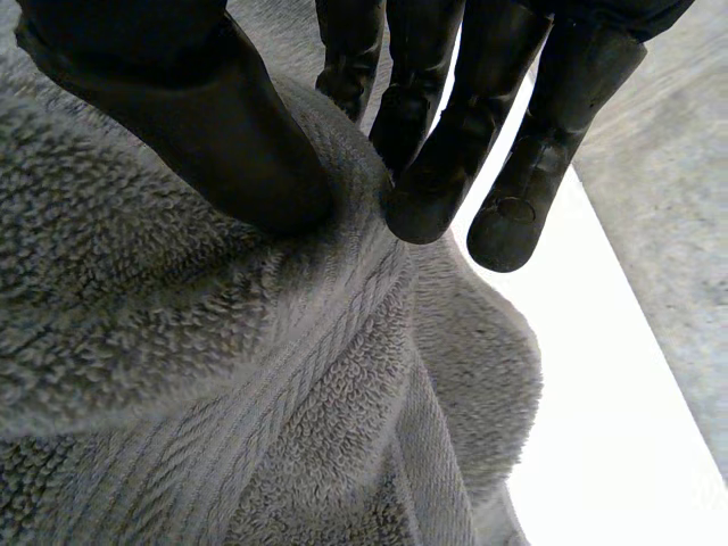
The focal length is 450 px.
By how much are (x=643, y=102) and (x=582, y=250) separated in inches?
7.29

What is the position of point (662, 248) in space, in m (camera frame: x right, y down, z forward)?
(0.319, -0.022, 0.468)

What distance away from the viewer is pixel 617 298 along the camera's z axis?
1.468ft

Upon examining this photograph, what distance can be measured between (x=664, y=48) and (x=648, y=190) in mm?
146

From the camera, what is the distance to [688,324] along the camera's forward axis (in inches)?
17.85

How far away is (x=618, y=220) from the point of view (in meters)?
0.497

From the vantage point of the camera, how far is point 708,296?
1.448 feet

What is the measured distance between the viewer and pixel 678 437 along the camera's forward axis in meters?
0.412

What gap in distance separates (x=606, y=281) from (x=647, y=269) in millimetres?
70

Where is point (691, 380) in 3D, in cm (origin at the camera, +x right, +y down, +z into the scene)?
(33.8, 11.4, 45.3)

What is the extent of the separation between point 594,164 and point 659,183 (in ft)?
0.233

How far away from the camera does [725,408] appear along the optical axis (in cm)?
43.4

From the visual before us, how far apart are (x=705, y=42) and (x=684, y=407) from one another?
1.187 ft

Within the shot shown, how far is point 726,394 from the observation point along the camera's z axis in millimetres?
433

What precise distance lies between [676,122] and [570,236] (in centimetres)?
17.0

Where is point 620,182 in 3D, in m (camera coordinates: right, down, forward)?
(0.289, -0.096, 0.494)

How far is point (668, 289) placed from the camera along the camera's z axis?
46.5 cm

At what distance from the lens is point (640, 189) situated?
481 millimetres
